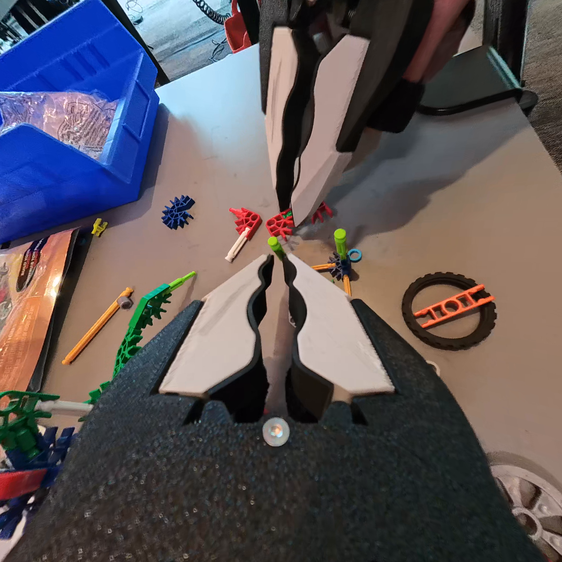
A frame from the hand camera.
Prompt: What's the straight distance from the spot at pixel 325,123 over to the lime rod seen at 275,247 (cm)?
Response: Roughly 7 cm.

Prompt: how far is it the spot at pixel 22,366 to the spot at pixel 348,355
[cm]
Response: The distance is about 30 cm.

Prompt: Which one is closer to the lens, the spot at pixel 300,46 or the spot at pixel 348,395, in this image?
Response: The spot at pixel 348,395.

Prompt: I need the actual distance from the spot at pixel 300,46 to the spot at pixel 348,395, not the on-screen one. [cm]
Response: About 16 cm.

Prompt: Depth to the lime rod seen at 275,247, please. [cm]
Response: I'd say 14 cm.

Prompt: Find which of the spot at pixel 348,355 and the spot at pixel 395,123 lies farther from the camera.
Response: The spot at pixel 395,123, by depth.

